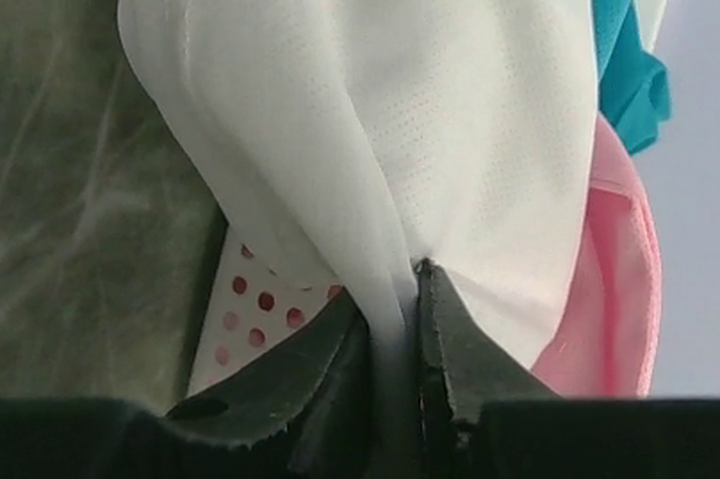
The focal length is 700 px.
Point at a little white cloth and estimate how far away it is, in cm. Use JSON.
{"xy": [353, 8], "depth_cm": 13.4}
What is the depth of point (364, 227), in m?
0.12
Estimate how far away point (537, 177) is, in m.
0.15
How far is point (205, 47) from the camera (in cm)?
12.5
